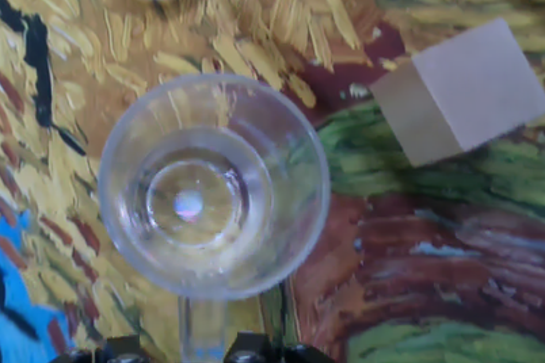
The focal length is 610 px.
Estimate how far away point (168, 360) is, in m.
0.35
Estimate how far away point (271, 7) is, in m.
0.39
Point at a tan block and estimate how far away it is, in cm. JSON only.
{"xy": [467, 92], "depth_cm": 32.5}
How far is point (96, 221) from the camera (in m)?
0.35
